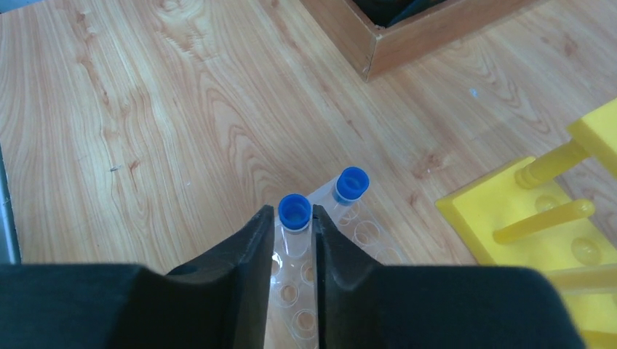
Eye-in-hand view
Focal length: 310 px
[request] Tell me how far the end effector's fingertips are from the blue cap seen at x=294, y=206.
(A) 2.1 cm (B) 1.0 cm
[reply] (A)
